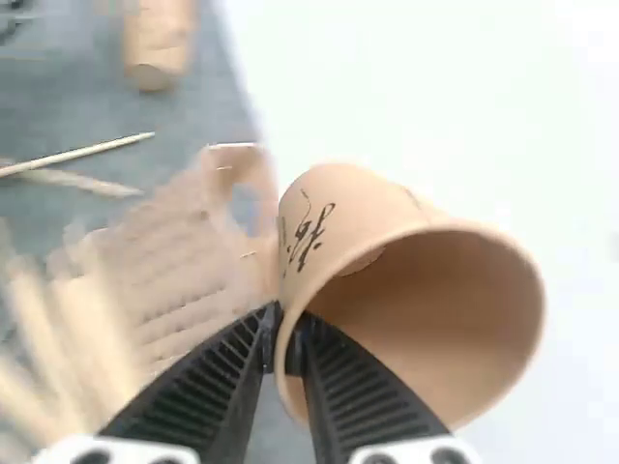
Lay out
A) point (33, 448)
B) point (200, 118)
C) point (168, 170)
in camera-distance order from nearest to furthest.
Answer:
point (33, 448) → point (168, 170) → point (200, 118)

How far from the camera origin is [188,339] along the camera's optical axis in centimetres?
32.7

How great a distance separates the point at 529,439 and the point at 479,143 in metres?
0.339

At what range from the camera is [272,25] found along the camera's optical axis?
589 millimetres

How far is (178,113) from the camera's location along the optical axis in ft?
1.540

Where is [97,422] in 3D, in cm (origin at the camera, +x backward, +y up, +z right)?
(-31.4, -13.7, -15.9)

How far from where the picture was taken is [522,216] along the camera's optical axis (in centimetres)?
46.7

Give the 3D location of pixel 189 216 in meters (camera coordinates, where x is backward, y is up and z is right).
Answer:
(-0.299, 0.011, -0.089)

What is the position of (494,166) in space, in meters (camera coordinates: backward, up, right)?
(-0.473, 0.072, 0.191)

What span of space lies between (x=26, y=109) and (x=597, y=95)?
0.501 m

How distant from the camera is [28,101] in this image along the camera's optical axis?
1.138ft

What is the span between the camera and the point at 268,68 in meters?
0.603

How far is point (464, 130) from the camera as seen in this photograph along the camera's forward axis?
19.01 inches

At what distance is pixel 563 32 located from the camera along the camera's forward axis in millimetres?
418

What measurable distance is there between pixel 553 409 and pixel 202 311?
404 mm

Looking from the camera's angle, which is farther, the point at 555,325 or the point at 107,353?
the point at 555,325

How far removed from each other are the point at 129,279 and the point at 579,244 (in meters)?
0.427

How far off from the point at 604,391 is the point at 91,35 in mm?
622

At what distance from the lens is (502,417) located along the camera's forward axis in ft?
1.672

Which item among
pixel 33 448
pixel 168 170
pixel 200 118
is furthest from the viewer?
pixel 200 118

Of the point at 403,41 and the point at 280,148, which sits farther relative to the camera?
the point at 280,148

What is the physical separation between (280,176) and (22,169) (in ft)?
1.057

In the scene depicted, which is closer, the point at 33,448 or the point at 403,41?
the point at 33,448
